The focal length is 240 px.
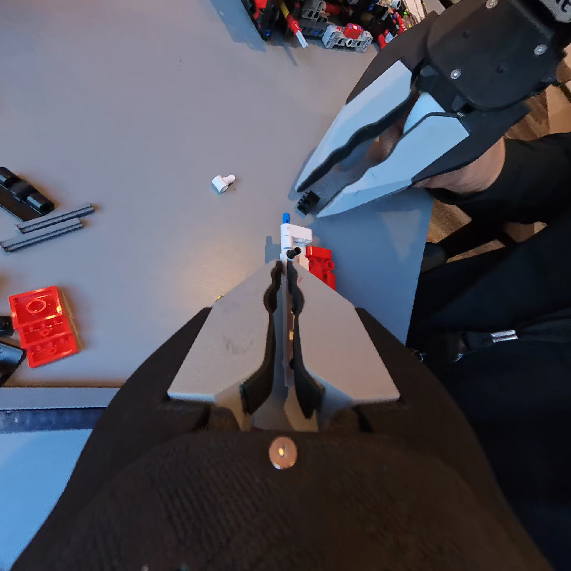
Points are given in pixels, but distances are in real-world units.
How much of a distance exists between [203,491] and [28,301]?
12.2 centimetres

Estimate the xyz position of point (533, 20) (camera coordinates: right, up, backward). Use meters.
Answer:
(0.141, 0.150, -0.135)

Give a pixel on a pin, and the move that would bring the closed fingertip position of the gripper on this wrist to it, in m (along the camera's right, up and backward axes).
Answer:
[293, 252], offset (0.005, 0.005, 0.007)

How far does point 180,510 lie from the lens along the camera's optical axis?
0.042 m

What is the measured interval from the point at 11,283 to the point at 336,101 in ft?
0.960

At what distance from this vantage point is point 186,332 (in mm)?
84

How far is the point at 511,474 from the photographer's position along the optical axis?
0.518 ft

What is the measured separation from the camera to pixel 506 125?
0.469ft

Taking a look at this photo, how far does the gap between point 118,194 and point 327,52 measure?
27.6 cm

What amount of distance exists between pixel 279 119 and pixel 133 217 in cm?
14.9

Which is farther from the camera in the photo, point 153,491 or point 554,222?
point 554,222

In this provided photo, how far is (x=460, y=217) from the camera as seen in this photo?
164.6 cm

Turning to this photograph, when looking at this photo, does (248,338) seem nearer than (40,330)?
Yes

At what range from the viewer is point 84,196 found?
12.9cm

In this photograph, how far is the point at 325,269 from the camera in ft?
0.567

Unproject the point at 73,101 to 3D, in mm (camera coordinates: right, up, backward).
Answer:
(-123, 107, -139)

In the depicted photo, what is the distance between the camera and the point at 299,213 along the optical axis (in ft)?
0.623

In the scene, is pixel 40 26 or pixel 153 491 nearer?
pixel 153 491
